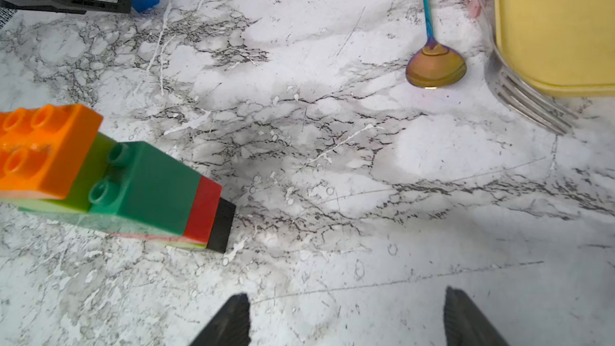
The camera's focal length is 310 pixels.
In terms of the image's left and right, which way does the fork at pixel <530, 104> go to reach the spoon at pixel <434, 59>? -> left
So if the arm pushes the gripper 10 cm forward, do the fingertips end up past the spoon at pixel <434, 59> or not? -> No.
